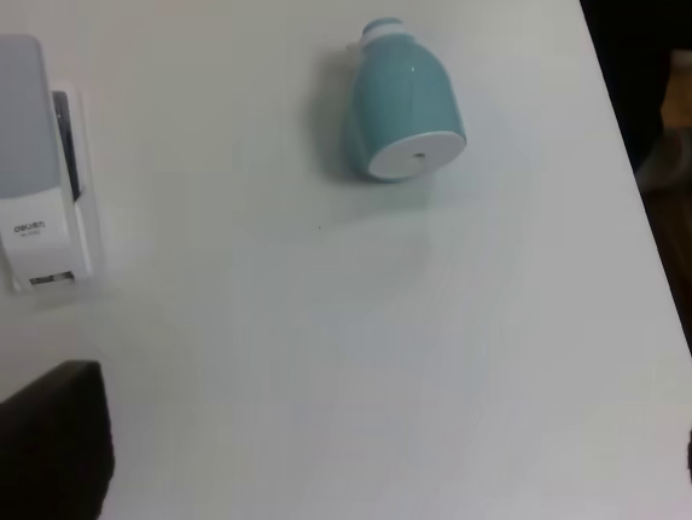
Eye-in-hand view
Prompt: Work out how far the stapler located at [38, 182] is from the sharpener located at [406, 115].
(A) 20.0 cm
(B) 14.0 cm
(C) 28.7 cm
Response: A

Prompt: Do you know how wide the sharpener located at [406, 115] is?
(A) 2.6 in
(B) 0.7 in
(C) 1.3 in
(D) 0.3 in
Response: A

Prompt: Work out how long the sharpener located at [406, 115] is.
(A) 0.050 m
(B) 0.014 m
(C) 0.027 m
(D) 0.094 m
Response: D

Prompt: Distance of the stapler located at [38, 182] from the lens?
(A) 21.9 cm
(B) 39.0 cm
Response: B

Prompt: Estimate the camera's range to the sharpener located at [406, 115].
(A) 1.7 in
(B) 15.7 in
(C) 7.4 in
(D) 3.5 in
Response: B

